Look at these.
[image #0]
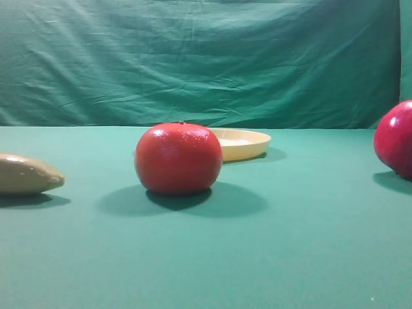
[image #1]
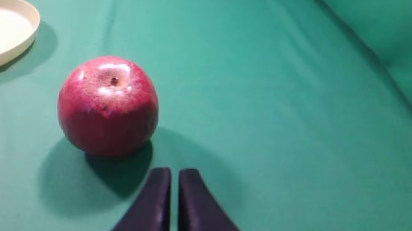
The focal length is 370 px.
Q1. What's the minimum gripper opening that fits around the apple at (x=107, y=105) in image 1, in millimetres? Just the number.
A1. 76

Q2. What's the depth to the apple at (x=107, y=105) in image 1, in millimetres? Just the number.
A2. 264

